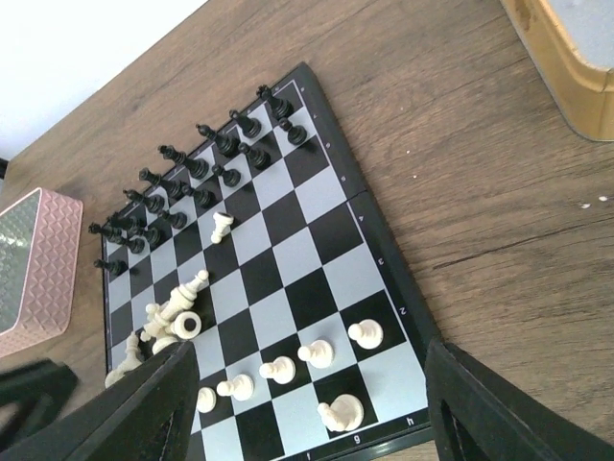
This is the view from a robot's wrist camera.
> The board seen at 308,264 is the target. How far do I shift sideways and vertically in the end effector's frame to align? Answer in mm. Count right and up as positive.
[-1, -55]
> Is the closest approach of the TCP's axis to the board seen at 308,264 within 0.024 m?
no
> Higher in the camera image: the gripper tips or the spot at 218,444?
the gripper tips
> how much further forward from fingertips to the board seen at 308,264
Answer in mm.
145
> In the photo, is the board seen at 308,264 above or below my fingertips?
above
